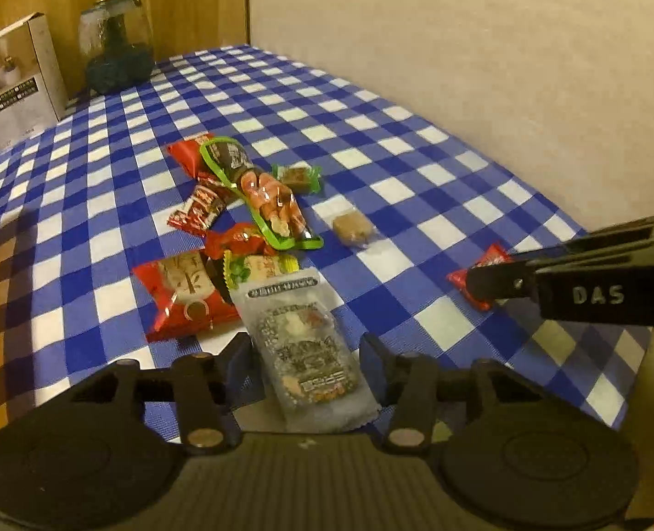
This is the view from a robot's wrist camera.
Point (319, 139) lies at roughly 31.6 cm from the camera.
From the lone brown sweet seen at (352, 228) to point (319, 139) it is 14.0 cm.
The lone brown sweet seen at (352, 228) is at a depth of 21.9 cm.
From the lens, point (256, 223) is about 20.8 cm away.
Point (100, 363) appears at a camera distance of 15.3 cm.
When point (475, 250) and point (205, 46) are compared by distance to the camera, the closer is point (475, 250).
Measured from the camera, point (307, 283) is 16.8 cm away.
